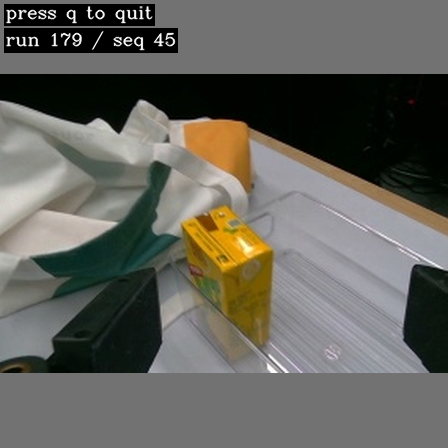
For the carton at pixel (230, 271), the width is 8.9 cm.
